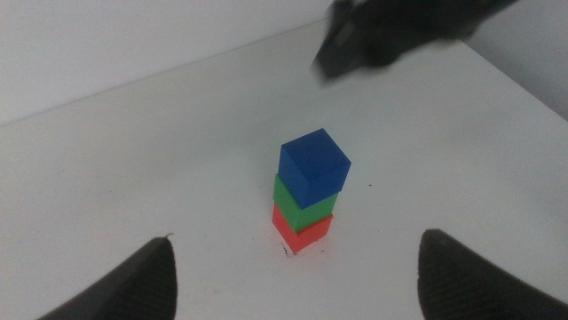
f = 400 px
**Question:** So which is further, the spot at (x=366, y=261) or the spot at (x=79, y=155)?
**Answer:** That would be the spot at (x=79, y=155).

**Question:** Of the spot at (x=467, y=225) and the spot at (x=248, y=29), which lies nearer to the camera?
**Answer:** Should be the spot at (x=467, y=225).

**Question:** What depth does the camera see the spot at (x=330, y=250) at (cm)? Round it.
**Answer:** Close to 49 cm.

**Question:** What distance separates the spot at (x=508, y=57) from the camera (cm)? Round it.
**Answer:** Approximately 86 cm.

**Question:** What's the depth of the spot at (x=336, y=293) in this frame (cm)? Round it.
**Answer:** About 46 cm.

